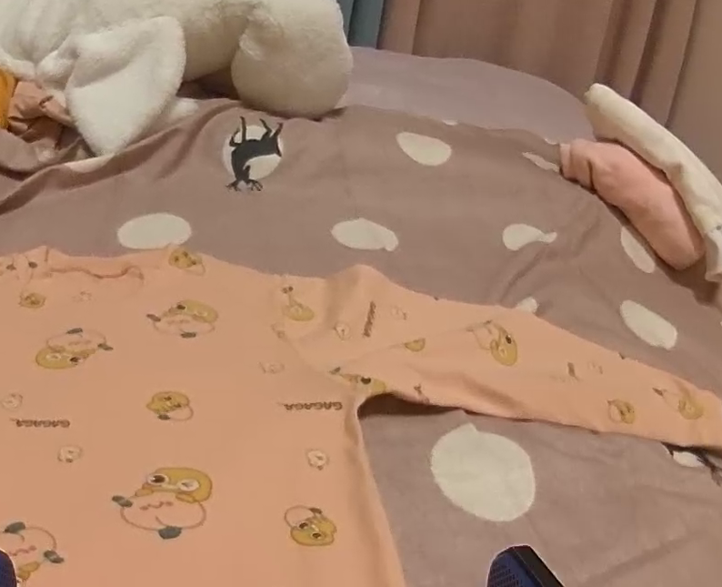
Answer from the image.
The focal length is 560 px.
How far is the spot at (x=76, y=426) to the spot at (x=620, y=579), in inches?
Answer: roughly 12.3 inches
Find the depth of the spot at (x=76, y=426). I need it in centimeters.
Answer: About 26.5 centimeters from the camera.
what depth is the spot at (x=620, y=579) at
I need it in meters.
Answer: Approximately 0.260 meters.
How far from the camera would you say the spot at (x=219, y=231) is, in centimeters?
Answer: It's 49.6 centimeters away.
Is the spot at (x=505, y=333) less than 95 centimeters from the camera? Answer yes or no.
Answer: yes
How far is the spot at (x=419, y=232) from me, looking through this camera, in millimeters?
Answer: 565 millimeters from the camera.
